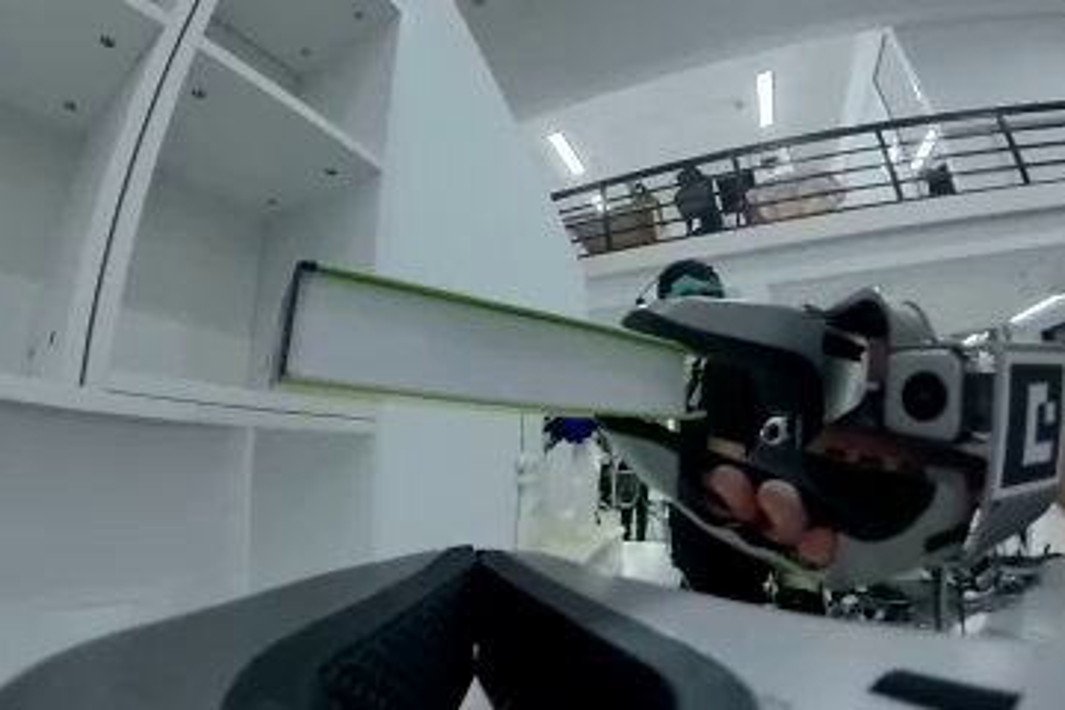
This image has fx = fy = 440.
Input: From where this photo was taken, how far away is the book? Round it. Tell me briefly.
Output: From the viewpoint of this photo, the book is 12 cm away.
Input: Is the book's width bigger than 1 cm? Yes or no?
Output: yes
